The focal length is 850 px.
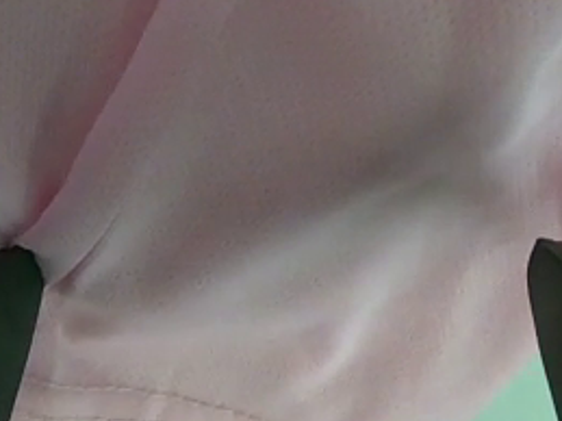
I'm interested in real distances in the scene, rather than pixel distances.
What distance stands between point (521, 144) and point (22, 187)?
79 mm

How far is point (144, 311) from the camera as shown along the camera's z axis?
0.482 ft

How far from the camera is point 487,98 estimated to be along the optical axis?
0.126 metres

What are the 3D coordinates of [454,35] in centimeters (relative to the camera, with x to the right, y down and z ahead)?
(2.4, -2.4, 11.6)

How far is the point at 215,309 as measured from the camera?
0.153m

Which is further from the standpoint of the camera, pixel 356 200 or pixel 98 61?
pixel 356 200

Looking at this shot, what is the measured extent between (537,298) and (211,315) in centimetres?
5.8

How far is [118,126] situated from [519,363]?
0.398 ft

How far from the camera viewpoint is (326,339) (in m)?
0.174

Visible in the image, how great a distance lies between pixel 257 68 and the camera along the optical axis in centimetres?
11.6

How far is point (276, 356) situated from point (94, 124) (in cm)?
7.5

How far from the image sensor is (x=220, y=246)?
138mm

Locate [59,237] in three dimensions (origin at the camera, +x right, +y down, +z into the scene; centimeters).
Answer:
(-3.4, 0.4, 13.3)

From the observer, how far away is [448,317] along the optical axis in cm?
17.4

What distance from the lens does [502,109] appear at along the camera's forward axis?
0.128 meters

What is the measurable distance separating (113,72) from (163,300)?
0.148ft

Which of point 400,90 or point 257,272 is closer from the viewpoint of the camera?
point 400,90

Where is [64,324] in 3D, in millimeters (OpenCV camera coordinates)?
(-37, 19, 148)

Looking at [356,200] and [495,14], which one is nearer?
[495,14]

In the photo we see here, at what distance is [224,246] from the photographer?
0.138 meters

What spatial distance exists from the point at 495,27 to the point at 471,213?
42 mm
